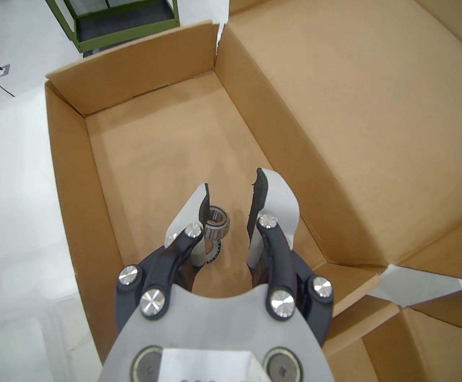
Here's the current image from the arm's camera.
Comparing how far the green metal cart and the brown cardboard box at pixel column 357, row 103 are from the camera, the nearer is the brown cardboard box.
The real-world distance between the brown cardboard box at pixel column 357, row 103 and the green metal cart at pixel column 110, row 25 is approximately 148.7 centimeters.
